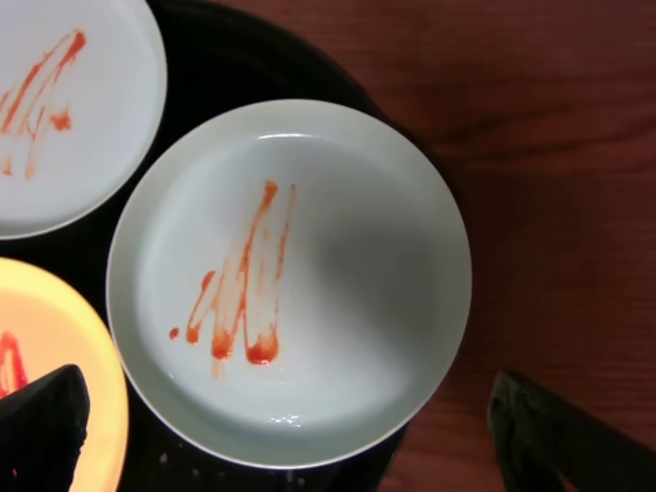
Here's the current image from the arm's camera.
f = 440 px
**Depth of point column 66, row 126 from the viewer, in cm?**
About 25.1cm from the camera.

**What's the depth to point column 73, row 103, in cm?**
25.3cm, roughly.

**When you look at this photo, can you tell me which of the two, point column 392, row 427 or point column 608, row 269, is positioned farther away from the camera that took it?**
I'd go with point column 608, row 269.

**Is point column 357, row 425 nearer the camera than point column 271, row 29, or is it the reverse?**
Closer: point column 357, row 425

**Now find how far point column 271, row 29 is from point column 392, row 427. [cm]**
Straight line: 23.5cm.

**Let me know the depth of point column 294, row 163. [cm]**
Around 24.9cm.

